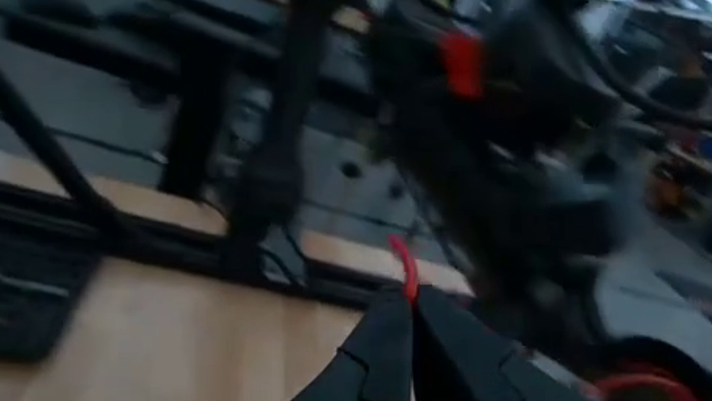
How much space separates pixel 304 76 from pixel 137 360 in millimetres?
330

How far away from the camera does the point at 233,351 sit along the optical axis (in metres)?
0.530

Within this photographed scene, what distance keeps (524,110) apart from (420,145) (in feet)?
0.220

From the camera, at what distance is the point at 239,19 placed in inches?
38.10

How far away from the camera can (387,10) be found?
1.186ft

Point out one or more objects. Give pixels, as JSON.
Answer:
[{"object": "short red stretch", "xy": [409, 277]}]

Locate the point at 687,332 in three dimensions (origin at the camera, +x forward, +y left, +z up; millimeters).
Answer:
(3037, -2020, -805)

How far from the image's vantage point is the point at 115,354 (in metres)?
0.471

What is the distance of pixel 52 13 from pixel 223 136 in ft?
1.146

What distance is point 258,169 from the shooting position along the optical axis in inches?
22.58

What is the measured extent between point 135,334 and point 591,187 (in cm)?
43.8

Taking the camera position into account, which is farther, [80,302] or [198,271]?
[198,271]

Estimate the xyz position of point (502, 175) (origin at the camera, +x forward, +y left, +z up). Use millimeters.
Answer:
(294, -84, 14)

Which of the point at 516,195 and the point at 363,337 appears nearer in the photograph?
the point at 363,337

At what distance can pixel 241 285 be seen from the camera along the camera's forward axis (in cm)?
63.6

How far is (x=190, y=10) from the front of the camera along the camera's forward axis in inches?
37.48

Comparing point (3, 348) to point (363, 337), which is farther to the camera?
point (3, 348)

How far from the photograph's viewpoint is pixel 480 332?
80 millimetres
